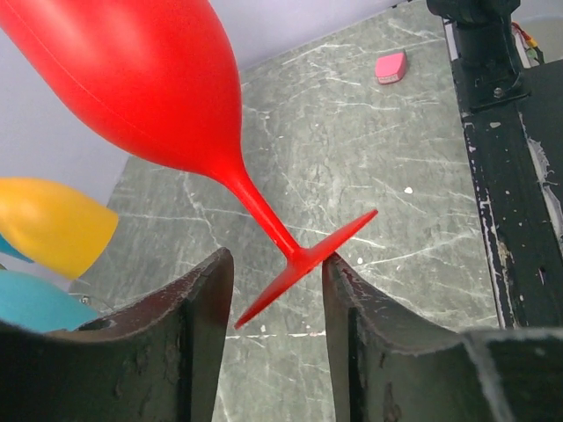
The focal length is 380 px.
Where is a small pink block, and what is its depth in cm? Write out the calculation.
Location: (391, 68)
Edges: (374, 73), (407, 64)
Size in the image = √((407 - 374)² + (73 - 64)²) = 34 px
Real size ≈ 4.9 cm
Depth = focal length × real size / size in the image = 380 × 4.9 / 34 = 54.8 cm
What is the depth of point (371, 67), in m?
0.631
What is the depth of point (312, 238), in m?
0.494
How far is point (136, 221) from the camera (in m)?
0.717
